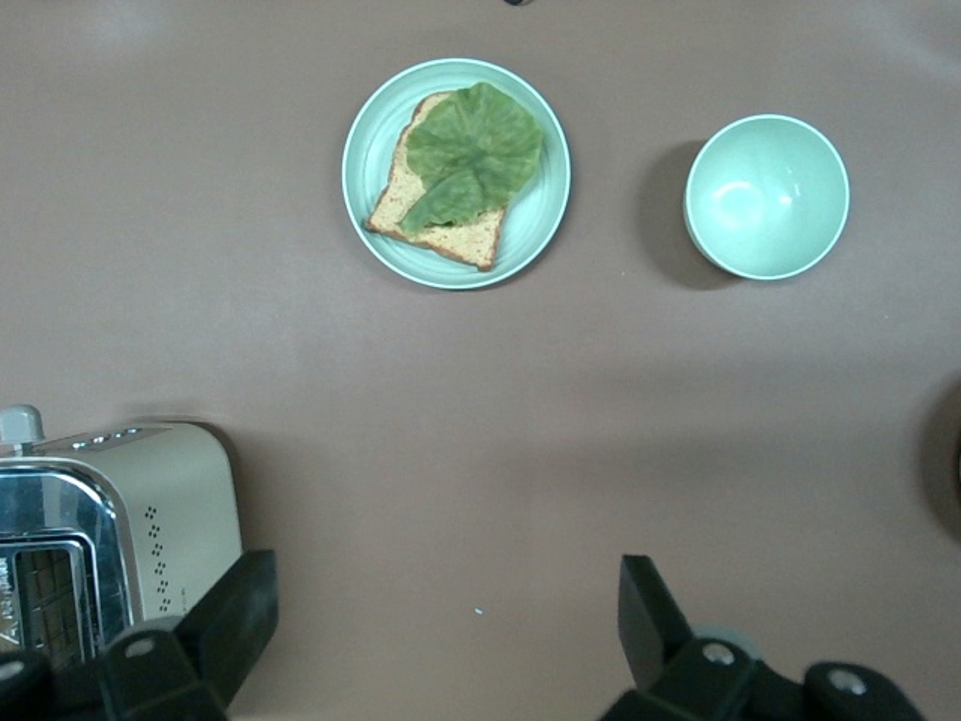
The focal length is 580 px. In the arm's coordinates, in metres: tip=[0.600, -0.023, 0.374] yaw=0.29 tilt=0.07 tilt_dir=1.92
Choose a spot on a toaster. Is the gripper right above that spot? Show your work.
Toaster: pixel (104, 524)
Spot straight below the gripper: (477, 427)
Error right in the picture ≈ -0.235 m
Error up in the picture ≈ -0.038 m
Picture right, in the arm's axes = (cos(yaw), sin(yaw)) = (cos(0.29), sin(0.29)) = (0.958, 0.286)
Picture up, in the arm's axes = (-sin(yaw), cos(yaw)) = (-0.286, 0.958)
Move = error right * picture right + error up * picture up = -0.235 * (0.958, 0.286) + (-0.038) * (-0.286, 0.958) = (-0.214, -0.104) m
Goal = tip + move = (0.600, -0.023) + (-0.214, -0.104) = (0.386, -0.127) m
Distance to move = sqrt((-0.214)^2 + (-0.104)^2) = 0.238 m
Lined up (within 0.02 m)? 0.238 >= 0.02, so no
